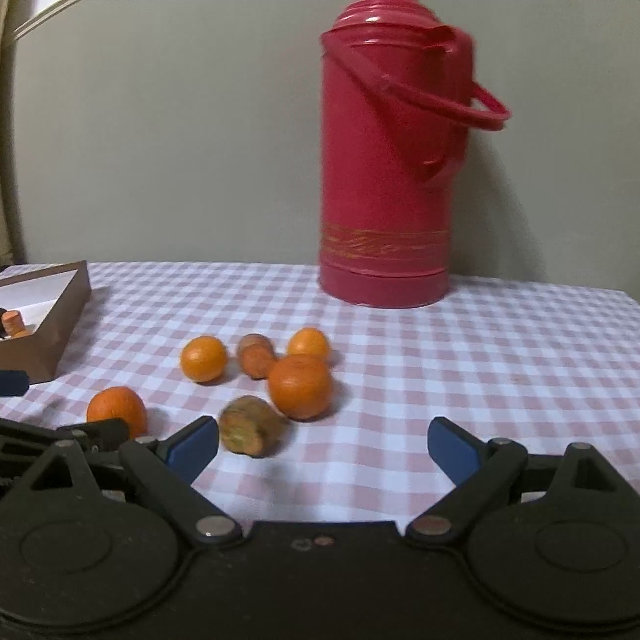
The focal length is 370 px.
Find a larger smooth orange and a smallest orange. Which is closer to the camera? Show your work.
Larger smooth orange: at (299, 386), depth ≈ 21.1 cm
Smallest orange: at (309, 344), depth ≈ 26.3 cm
Compare the depths: 21.1 < 26.3
Answer: larger smooth orange
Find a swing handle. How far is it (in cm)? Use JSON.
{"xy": [430, 100], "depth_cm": 23.1}
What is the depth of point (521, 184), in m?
0.422
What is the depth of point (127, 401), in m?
0.191
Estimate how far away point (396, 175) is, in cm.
31.4
